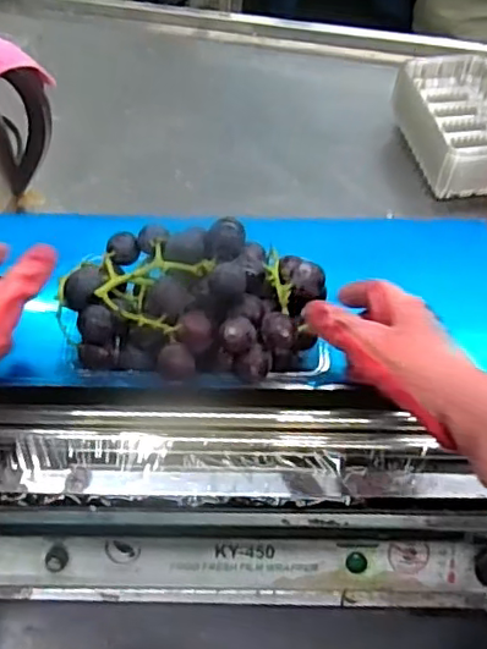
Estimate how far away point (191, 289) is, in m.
0.445
